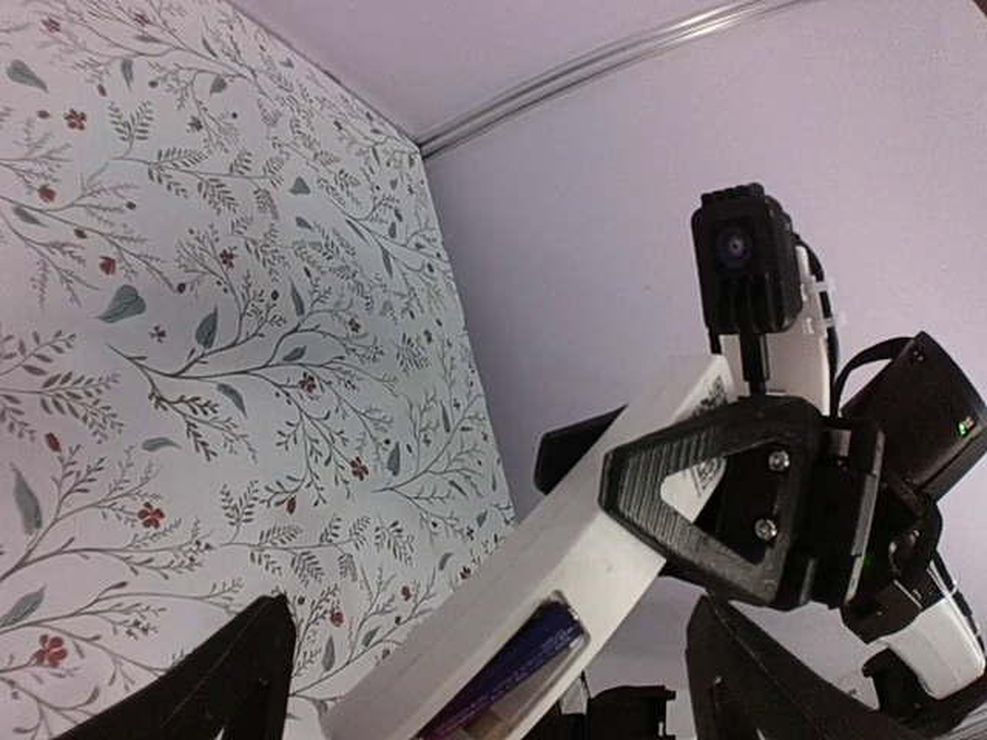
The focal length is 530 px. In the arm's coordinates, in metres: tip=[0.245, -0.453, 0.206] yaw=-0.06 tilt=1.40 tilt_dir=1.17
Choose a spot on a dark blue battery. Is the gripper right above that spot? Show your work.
Dark blue battery: at (517, 671)
Going straight down, the gripper lands at: (417, 642)
Offset right in the image: about 0.015 m
Offset up in the image: about -0.005 m
Image right, in the arm's axes = (cos(yaw), sin(yaw)) = (cos(-0.06), sin(-0.06)) = (0.998, -0.060)
Image up, in the arm's axes = (-sin(yaw), cos(yaw)) = (0.060, 0.998)
Move = offset right * image right + offset up * image up = 0.015 * (0.998, -0.060) + (-0.005) * (0.060, 0.998) = (0.015, -0.006) m
Target = tip + move = (0.245, -0.453) + (0.015, -0.006) = (0.260, -0.459) m
Length of the move = sqrt(0.015^2 + (-0.006)^2) = 0.016 m
Lined up (within 0.02 m)? 0.016 < 0.02, so yes
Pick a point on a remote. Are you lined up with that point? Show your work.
Remote: at (594, 552)
Going straight down, the gripper lands at: (417, 642)
Offset right in the image: about 0.020 m
Offset up in the image: about 0.021 m
Image right, in the arm's axes = (cos(yaw), sin(yaw)) = (cos(-0.06), sin(-0.06)) = (0.998, -0.060)
Image up, in the arm's axes = (-sin(yaw), cos(yaw)) = (0.060, 0.998)
Move = offset right * image right + offset up * image up = 0.020 * (0.998, -0.060) + 0.021 * (0.060, 0.998) = (0.021, 0.020) m
Target = tip + move = (0.245, -0.453) + (0.021, 0.020) = (0.266, -0.433) m
Length of the move = sqrt(0.021^2 + 0.020^2) = 0.029 m
Lined up (within 0.02 m)? 0.029 >= 0.02, so no
